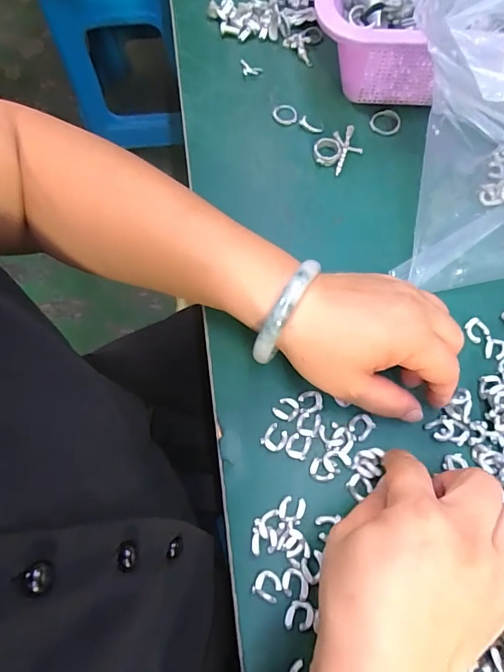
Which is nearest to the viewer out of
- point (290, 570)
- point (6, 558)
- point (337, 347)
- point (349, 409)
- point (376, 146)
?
point (6, 558)

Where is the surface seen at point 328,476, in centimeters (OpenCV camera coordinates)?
(4.8, 8.7, 26.1)

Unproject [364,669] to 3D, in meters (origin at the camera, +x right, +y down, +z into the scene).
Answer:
(0.045, 0.131, 0.164)

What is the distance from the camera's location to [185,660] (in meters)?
0.238

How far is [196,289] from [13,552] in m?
0.158

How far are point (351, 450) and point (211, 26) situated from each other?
0.394 meters

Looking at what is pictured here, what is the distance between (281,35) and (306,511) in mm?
398

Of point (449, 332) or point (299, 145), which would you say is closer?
point (449, 332)

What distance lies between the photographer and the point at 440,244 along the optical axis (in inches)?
12.12

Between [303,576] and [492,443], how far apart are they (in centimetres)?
14.2

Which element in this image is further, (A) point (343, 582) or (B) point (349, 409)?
(B) point (349, 409)

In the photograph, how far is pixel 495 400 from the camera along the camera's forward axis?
262mm

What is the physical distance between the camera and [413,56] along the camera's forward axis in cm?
29.3

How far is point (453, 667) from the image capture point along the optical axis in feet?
0.564

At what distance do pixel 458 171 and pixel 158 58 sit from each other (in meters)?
1.243

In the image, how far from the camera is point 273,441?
0.270 metres

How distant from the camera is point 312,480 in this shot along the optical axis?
0.261m

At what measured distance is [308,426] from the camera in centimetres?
27.2

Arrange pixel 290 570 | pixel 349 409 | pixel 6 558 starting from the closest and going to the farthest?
pixel 6 558 < pixel 290 570 < pixel 349 409

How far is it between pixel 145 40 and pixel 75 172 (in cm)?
121.2

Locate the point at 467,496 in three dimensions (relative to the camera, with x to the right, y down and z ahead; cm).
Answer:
(10.5, 7.8, 20.0)

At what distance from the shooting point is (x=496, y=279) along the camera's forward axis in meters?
0.297

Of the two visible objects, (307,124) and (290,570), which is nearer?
(290,570)
